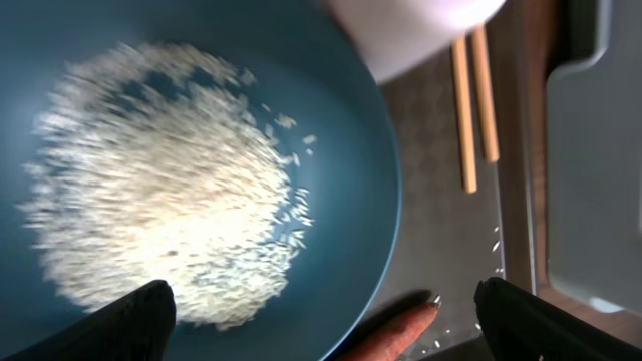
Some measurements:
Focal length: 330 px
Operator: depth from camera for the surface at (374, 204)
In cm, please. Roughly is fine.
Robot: Approximately 16 cm
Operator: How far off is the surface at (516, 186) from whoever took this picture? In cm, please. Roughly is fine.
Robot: Approximately 22 cm
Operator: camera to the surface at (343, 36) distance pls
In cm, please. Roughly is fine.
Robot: Approximately 13 cm
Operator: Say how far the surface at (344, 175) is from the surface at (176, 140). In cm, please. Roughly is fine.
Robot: Approximately 9 cm
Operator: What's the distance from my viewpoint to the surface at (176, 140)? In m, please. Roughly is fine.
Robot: Approximately 0.17 m
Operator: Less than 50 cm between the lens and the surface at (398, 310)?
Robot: Yes
